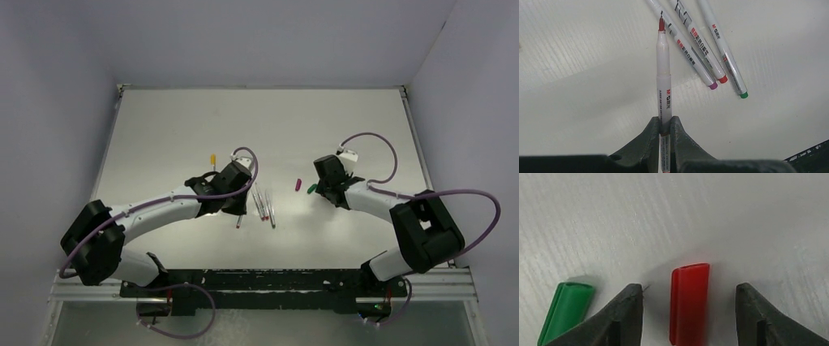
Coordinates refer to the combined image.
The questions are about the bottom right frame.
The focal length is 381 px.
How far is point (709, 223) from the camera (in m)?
0.15
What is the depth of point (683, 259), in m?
0.15
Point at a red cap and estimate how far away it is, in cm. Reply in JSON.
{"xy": [688, 316], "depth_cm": 14.7}
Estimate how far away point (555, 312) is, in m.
0.15
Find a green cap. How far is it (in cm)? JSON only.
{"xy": [566, 312], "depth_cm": 14.8}
